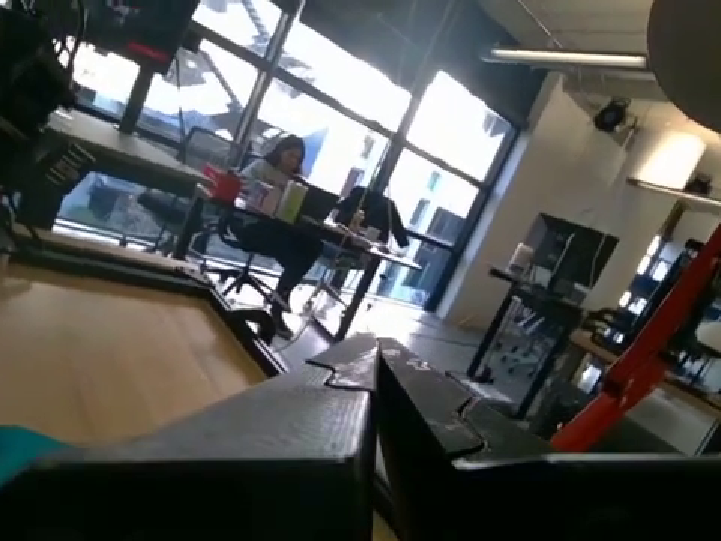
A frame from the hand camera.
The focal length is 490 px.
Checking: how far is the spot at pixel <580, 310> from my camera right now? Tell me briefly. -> Roughly 3.24 metres.
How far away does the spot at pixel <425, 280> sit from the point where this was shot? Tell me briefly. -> The depth is 5.37 metres.
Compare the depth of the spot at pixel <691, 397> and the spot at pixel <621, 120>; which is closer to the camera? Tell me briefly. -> The nearer one is the spot at pixel <691, 397>.
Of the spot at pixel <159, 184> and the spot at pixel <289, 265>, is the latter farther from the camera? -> Yes.
